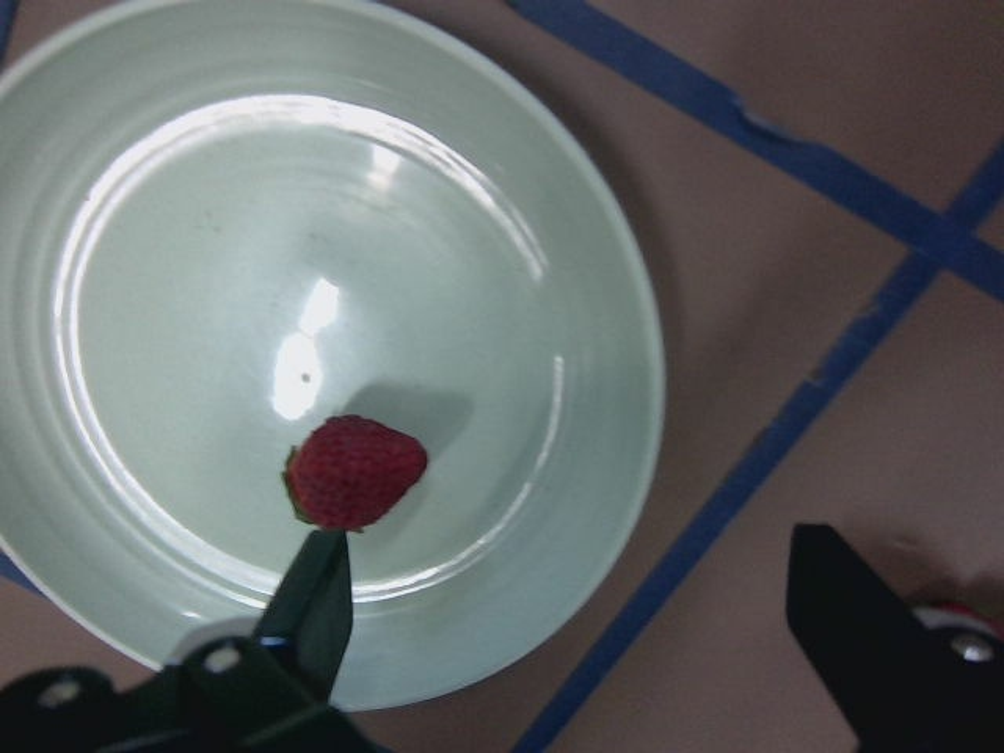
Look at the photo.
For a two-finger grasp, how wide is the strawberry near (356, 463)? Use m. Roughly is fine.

0.03m

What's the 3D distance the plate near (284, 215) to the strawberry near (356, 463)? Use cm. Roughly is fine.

7cm

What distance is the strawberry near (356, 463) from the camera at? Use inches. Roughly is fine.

7in

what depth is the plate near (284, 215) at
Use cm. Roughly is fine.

19cm

